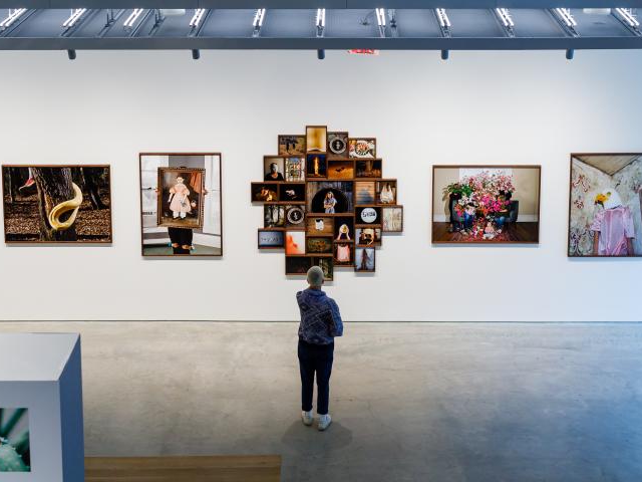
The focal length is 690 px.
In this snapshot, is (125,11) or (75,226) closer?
(125,11)

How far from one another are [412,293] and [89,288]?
5.59 metres

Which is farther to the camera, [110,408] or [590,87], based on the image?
[590,87]

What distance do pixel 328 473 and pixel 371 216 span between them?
6.11 meters

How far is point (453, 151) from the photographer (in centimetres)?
1161

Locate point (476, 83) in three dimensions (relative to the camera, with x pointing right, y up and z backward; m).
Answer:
(2.62, 2.63, -11.52)

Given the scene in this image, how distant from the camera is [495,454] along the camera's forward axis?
6631 mm

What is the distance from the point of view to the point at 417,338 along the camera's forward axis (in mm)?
10861

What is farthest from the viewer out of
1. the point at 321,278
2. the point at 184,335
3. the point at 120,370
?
the point at 184,335

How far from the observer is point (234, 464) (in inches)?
238

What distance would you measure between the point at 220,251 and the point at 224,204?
0.81 meters

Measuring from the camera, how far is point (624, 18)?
7.76m

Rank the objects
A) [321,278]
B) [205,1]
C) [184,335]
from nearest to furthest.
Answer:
[205,1], [321,278], [184,335]

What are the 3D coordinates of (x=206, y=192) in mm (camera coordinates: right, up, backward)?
(-1953, 827, -11653)

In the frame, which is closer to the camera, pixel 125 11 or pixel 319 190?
pixel 125 11

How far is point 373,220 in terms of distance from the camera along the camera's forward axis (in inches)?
461

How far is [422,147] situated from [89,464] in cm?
758

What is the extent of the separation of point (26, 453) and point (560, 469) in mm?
4665

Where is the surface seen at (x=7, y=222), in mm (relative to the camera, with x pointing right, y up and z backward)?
(-5361, 318, -11703)

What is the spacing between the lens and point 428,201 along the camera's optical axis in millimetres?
11675

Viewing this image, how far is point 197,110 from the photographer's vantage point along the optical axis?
11566mm

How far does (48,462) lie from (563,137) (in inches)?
395

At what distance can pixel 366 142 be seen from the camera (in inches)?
456
